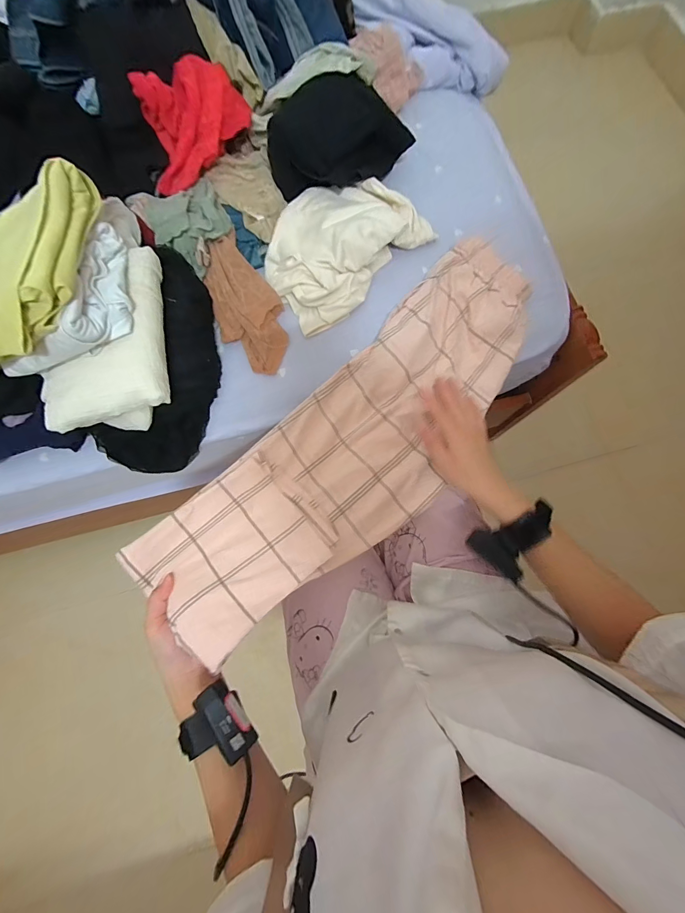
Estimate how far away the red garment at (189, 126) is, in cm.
50.2
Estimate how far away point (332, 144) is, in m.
0.476
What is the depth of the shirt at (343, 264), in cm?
54.3
